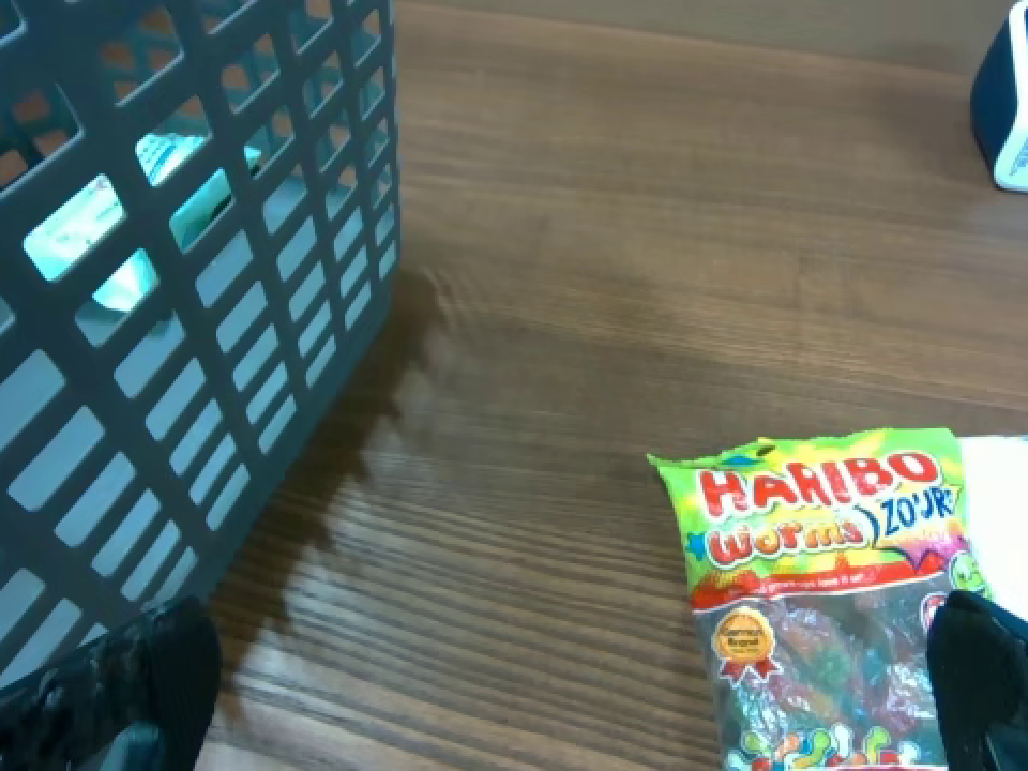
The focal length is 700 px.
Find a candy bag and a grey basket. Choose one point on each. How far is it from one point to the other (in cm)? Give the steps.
Candy bag: pixel (829, 560), depth ≈ 28.2 cm
Grey basket: pixel (101, 429), depth ≈ 18.4 cm
Difference across the image ≈ 23.8 cm
Depth difference = 28.2 − 18.4 = 9.8 cm
Straight-line distance = √(difference across the image² + depth difference²) = √(23.8² + 9.8²) = 25.7 cm
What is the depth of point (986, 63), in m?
0.53
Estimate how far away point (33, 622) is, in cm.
18.0
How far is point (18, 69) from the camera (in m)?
0.13
